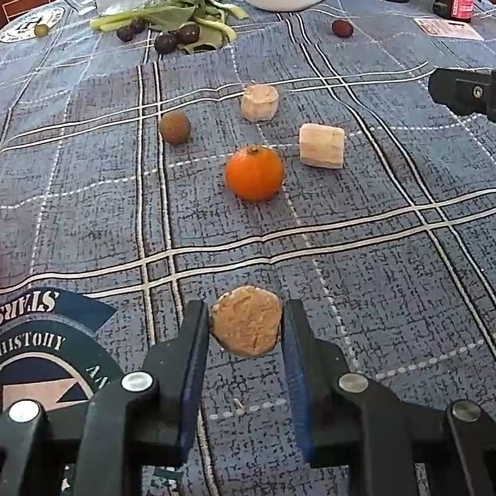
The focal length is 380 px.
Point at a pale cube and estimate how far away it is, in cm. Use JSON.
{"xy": [321, 145], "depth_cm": 21.5}
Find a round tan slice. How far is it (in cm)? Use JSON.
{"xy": [246, 321], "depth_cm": 11.4}
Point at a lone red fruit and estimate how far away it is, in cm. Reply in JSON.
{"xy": [341, 29], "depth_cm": 35.2}
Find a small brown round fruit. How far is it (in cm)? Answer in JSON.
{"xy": [175, 128], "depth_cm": 24.9}
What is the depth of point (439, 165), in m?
0.220
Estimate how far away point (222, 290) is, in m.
0.179
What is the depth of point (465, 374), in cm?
13.8
